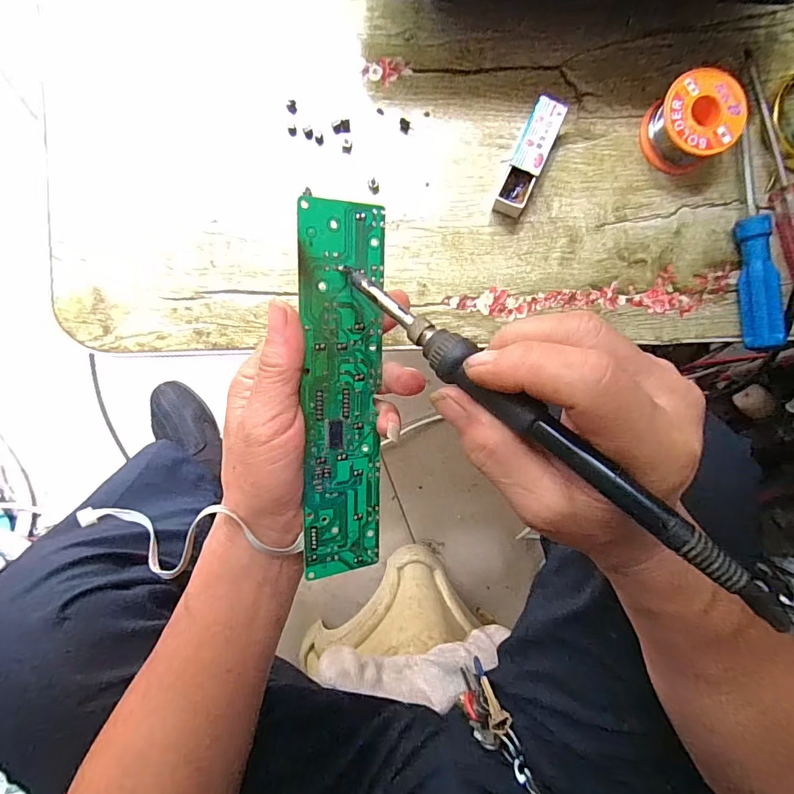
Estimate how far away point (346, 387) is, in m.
0.243
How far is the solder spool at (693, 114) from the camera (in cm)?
29.7
